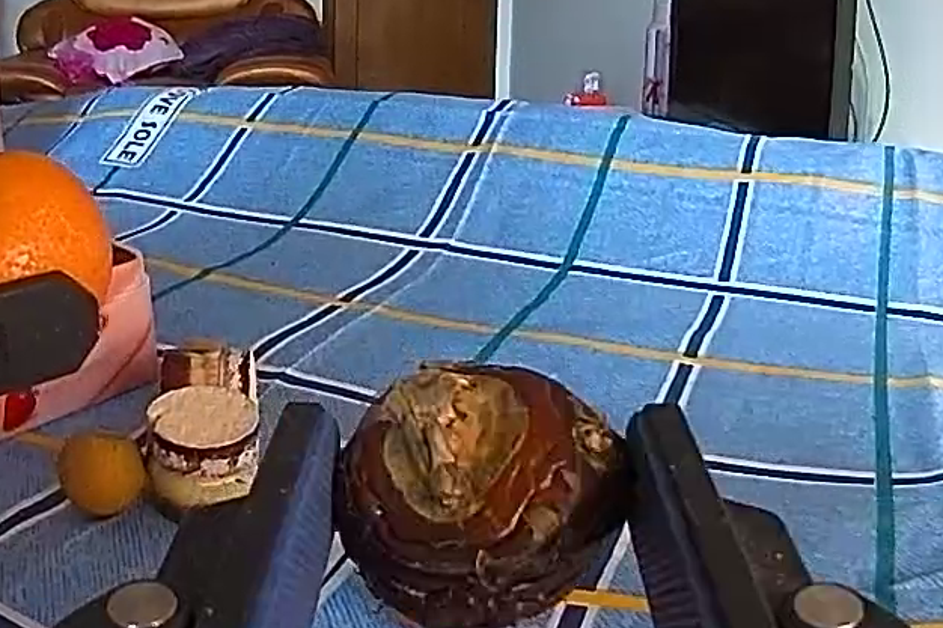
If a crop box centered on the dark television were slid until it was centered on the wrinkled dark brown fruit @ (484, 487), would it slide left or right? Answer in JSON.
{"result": "left"}

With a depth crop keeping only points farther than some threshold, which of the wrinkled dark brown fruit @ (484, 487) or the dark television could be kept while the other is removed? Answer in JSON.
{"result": "the dark television"}

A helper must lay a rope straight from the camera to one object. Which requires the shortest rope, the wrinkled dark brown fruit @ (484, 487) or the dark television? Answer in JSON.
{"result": "the wrinkled dark brown fruit"}

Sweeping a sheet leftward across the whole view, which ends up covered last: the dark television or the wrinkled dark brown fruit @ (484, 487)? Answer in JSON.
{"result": "the wrinkled dark brown fruit"}

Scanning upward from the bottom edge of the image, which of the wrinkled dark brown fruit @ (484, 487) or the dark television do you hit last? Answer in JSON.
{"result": "the dark television"}

